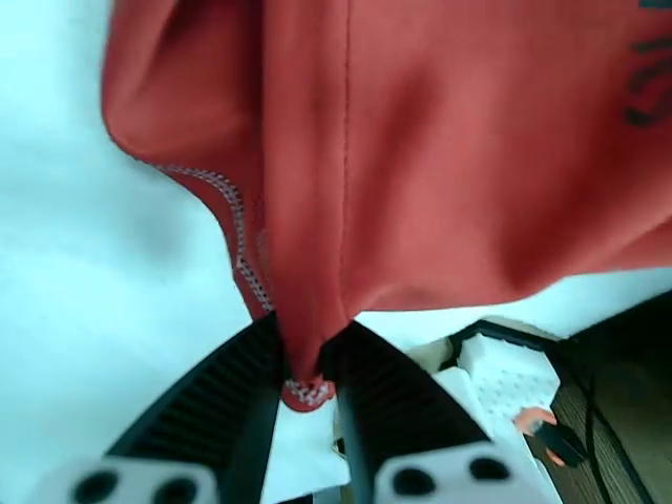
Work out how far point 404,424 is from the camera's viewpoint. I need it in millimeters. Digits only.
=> 88
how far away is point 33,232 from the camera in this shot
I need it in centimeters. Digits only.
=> 16.3
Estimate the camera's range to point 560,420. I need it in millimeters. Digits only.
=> 251
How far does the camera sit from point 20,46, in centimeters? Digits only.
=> 12.6
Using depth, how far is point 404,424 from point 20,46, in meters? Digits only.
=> 0.133
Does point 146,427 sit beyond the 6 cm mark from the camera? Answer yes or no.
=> Yes
